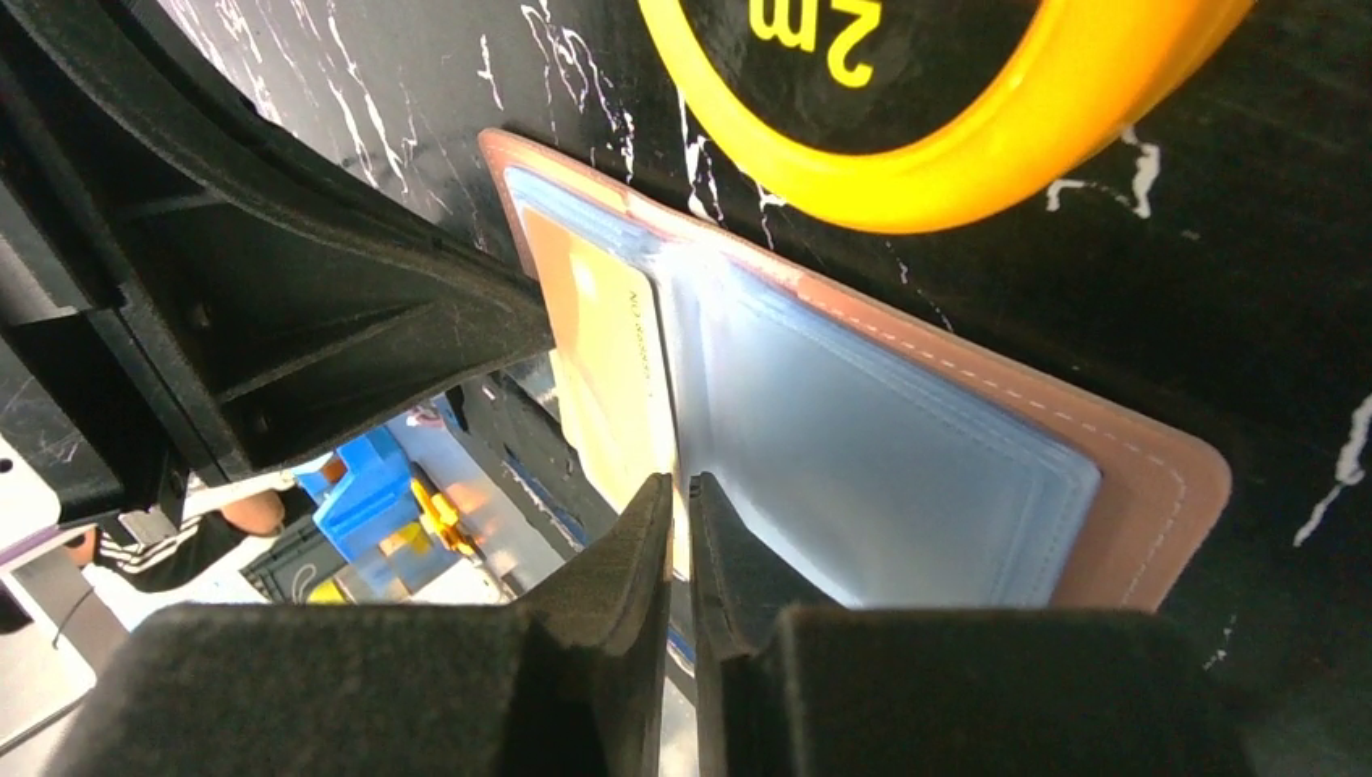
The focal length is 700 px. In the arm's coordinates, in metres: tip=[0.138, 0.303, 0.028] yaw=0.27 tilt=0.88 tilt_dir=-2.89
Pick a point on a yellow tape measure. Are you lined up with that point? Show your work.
Yellow tape measure: pixel (1107, 52)
Going straight down, the gripper lands at: (738, 443)
Error right in the image: about 0.047 m
Error up in the image: about 0.106 m
Image right, in the arm's axes = (cos(yaw), sin(yaw)) = (cos(0.27), sin(0.27)) = (0.964, 0.267)
Image up, in the arm's axes = (-sin(yaw), cos(yaw)) = (-0.267, 0.964)
Move = error right * image right + error up * image up = 0.047 * (0.964, 0.267) + 0.106 * (-0.267, 0.964) = (0.017, 0.115) m
Goal = tip + move = (0.138, 0.303) + (0.017, 0.115) = (0.155, 0.418) m
Distance to move = sqrt(0.017^2 + 0.115^2) = 0.116 m
Lined up (within 0.02 m)? 0.116 >= 0.02, so no
